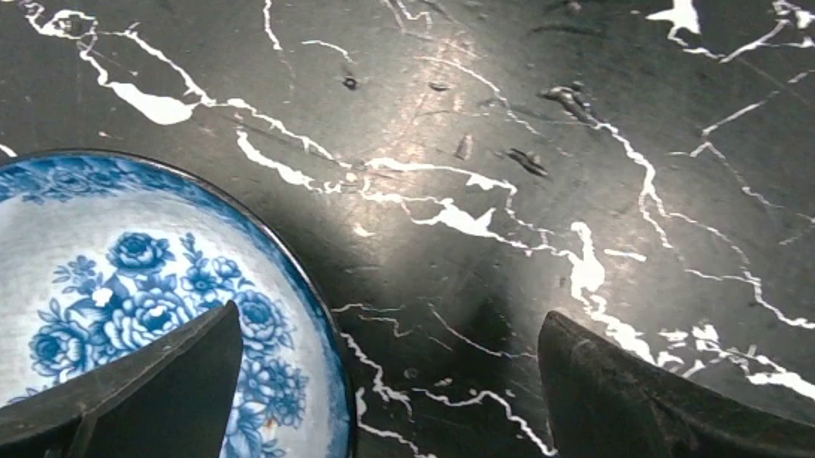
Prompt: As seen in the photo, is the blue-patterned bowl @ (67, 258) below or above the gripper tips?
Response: Above

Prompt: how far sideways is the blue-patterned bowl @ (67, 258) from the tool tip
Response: Left by 8.6 cm

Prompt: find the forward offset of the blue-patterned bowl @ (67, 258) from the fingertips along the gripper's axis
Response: 1.7 cm

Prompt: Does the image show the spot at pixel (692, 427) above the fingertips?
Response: No

